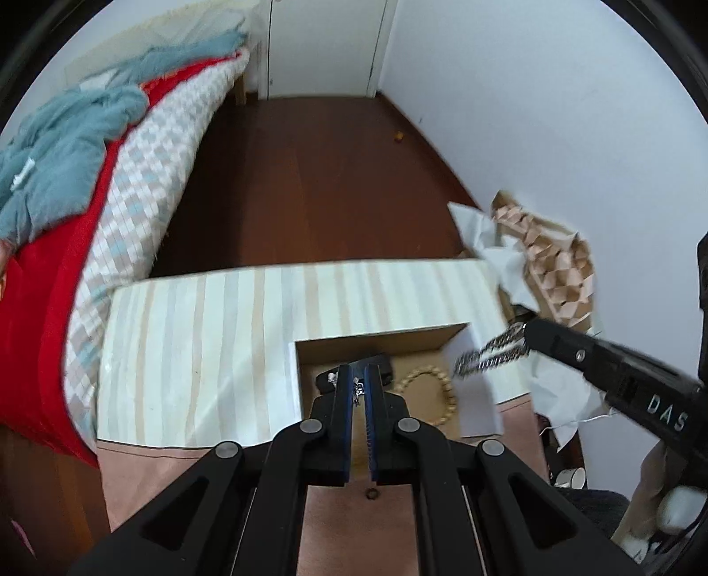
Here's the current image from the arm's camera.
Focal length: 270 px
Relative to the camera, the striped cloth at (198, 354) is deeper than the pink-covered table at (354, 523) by 5.9cm.
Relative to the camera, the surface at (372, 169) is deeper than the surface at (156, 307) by 94.8cm.
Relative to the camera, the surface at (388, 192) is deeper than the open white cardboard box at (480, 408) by 91.7cm.
